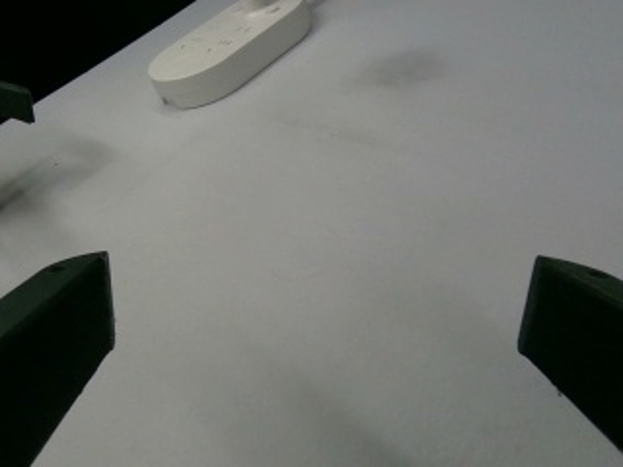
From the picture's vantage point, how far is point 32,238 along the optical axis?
0.990 ft

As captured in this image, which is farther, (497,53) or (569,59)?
(497,53)

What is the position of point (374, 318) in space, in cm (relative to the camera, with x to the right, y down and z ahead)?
(2.7, 3.7, 18.6)

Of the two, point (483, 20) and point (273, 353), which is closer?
point (273, 353)

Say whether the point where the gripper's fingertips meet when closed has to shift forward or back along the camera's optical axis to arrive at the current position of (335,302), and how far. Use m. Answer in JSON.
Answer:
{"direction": "forward", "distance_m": 0.084}

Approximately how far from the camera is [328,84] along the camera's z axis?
1.095 ft

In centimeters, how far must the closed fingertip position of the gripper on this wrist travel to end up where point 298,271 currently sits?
10.3

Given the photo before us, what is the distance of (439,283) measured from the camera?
0.190 m

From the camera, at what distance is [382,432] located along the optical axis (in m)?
0.155

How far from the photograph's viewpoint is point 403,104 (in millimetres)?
288

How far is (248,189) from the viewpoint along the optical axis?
27.0cm

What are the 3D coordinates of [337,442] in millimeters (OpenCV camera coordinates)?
(9, 77, 156)

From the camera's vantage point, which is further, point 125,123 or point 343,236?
point 125,123

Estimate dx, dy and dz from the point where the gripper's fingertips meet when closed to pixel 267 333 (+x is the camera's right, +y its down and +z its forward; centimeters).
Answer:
(-1.9, 4.0, 8.2)

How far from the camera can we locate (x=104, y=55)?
588 mm

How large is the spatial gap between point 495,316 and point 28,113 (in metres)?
0.332

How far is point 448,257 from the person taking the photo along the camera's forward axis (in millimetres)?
198

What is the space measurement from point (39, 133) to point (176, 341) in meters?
0.367

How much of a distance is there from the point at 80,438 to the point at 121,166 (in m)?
0.222

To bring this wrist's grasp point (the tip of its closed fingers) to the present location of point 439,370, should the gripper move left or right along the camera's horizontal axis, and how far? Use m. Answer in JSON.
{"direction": "right", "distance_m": 0.050}

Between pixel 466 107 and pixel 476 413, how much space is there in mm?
184

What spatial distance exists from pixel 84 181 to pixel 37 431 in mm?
317

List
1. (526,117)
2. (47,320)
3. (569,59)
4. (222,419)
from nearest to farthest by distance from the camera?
(47,320) → (222,419) → (526,117) → (569,59)

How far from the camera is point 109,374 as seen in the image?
201 millimetres

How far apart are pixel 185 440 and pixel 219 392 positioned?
2.3 cm

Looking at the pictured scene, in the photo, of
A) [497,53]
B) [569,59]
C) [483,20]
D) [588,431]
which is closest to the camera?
[588,431]

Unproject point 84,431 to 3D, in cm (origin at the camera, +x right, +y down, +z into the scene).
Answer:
(-10.3, 9.0, 18.3)
